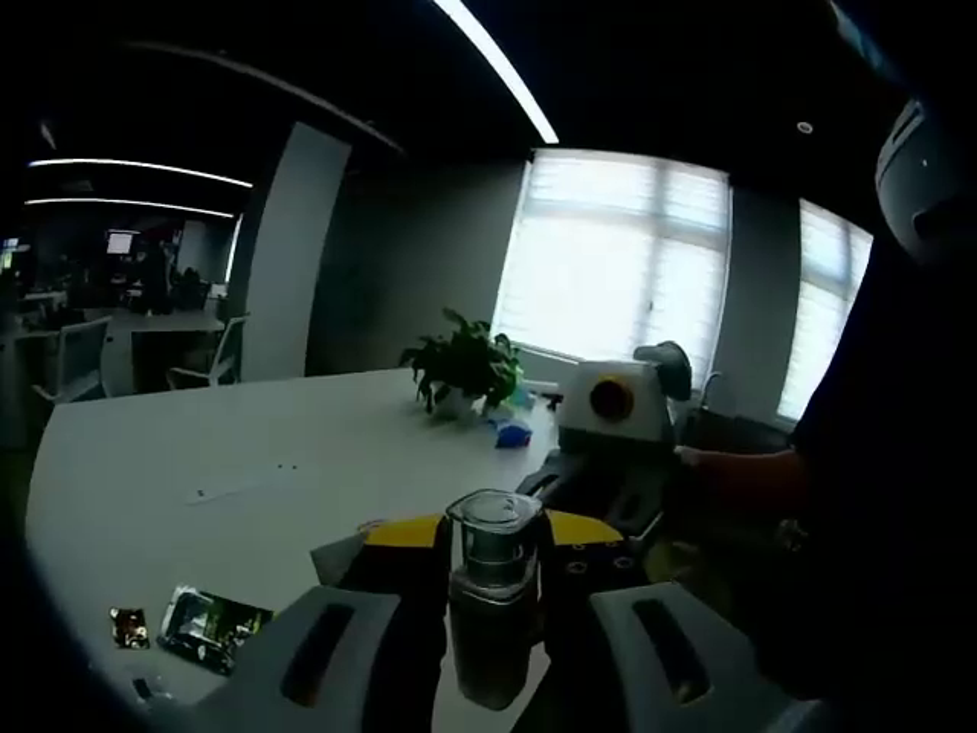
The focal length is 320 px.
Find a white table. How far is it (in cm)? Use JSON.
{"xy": [229, 443], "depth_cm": 54.7}
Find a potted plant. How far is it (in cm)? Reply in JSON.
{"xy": [458, 367], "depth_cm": 103.2}
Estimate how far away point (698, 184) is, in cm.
185.5
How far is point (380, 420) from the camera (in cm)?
94.1
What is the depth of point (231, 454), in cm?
51.4
